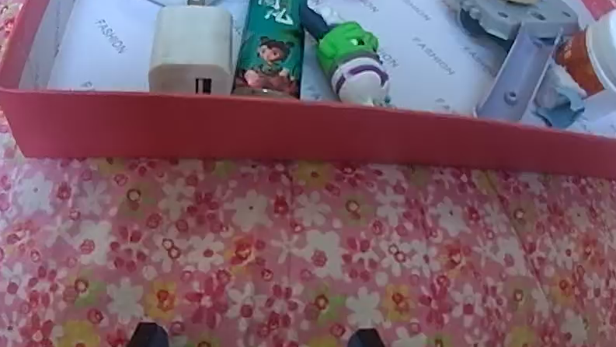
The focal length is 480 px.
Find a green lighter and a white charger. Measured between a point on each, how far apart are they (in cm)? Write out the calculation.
Green lighter: pixel (273, 35), depth ≈ 16.3 cm
White charger: pixel (193, 52), depth ≈ 13.6 cm
Gap in the image plane ≈ 3.0 cm
Depth gap = 16.3 - 13.6 = 2.7 cm
Total distance = √(gap in the image plane² + depth gap²) = √(3.0² + 2.7²) = 4.0 cm
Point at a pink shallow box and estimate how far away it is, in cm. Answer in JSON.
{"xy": [335, 142], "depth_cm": 14.0}
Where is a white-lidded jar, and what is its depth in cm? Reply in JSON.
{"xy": [615, 57], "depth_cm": 14.6}
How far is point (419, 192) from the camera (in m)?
0.151
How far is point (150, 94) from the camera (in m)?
0.118
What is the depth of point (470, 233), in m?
0.146
